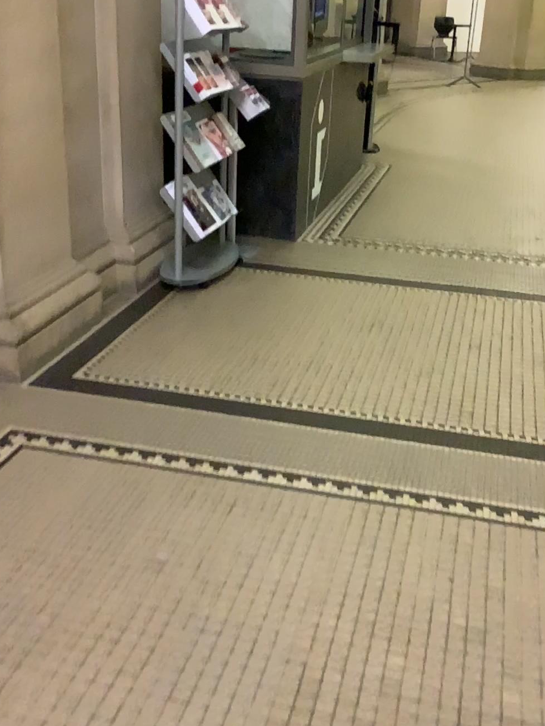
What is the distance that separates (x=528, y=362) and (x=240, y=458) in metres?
1.44

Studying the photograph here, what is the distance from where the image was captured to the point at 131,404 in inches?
126

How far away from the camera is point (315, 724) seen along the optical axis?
1.86 metres

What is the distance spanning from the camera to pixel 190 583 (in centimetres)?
229

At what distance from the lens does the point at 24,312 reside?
340 cm

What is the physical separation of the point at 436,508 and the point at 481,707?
79cm

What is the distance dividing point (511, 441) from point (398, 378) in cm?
59

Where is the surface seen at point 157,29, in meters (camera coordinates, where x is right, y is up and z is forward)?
(-0.56, 1.61, 4.24)

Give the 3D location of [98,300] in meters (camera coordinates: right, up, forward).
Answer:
(-0.79, 0.29, 4.05)

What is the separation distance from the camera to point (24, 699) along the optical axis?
1906 mm

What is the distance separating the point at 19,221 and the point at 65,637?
173 cm

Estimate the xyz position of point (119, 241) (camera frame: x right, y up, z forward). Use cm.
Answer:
(-73, 58, 425)

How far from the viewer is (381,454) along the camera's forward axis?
2.93 m

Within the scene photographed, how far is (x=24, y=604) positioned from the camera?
7.18ft

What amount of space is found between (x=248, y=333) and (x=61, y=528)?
1.57 meters

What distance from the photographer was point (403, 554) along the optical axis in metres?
2.42

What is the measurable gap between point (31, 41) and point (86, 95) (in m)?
0.55

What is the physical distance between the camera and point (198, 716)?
1.88 m
